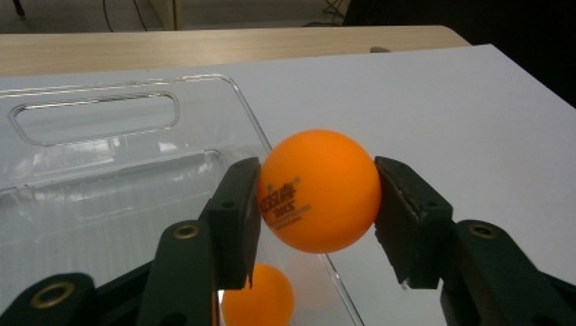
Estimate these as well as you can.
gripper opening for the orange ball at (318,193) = 0.035 metres
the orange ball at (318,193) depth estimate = 0.074 metres
